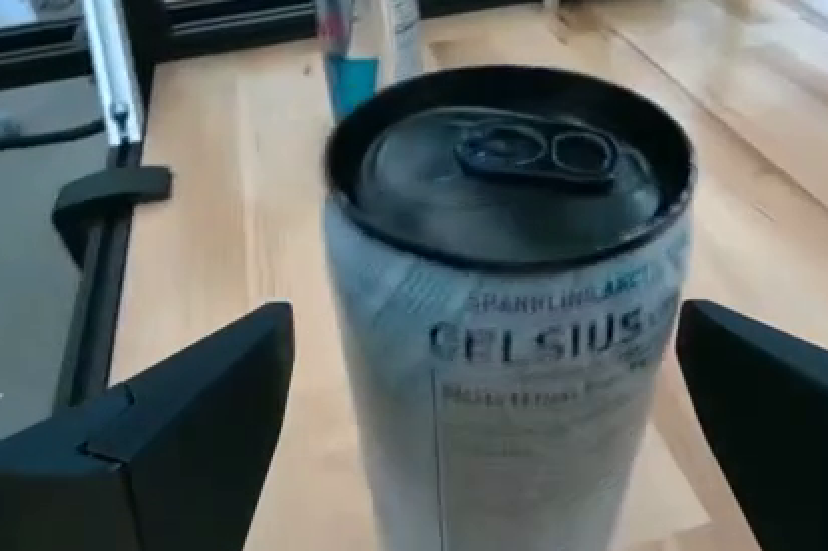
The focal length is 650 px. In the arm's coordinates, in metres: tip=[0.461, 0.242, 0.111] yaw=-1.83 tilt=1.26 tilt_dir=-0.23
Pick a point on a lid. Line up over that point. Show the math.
Lid: pixel (510, 167)
Spot straight below the gripper: (493, 323)
Offset right in the image ≈ 0.003 m
Offset up in the image ≈ 0.000 m
Image right, in the arm's axes = (cos(yaw), sin(yaw)) = (cos(-1.83), sin(-1.83)) = (-0.256, -0.967)
Image up, in the arm's axes = (-sin(yaw), cos(yaw)) = (0.967, -0.256)
Move = offset right * image right + offset up * image up = 0.003 * (-0.256, -0.967) + 0.000 * (0.967, -0.256) = (-0.001, -0.003) m
Goal = tip + move = (0.461, 0.242) + (-0.001, -0.003) = (0.460, 0.239) m
Distance to move = sqrt((-0.001)^2 + (-0.003)^2) = 0.003 m
Lined up before the move (within 0.02 m)? 0.003 < 0.02, so yes
